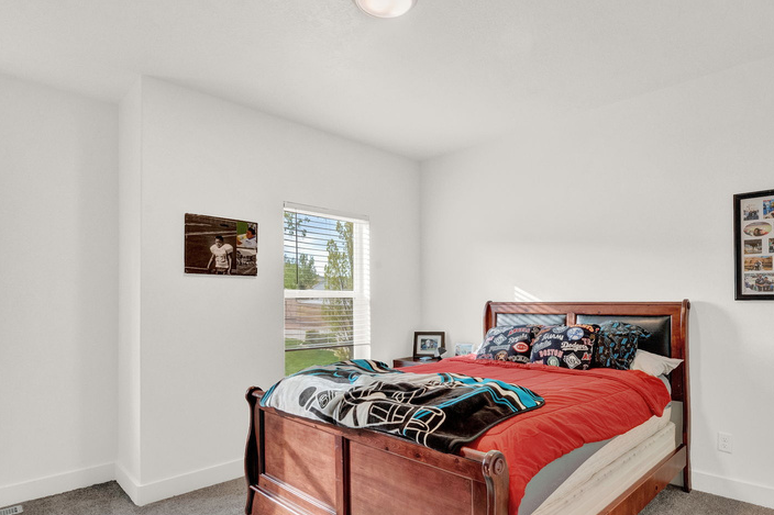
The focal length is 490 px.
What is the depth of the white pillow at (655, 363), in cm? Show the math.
Opposite edges: (634, 357), (676, 367)
True span ≈ 27.5 cm
Span in pixels = √((676 − 634)² + (367 − 357)²) = 43 px
Distance from the camera = focal length × true span / span in pixels = 490 × 27.5 / 43 = 313.4 cm
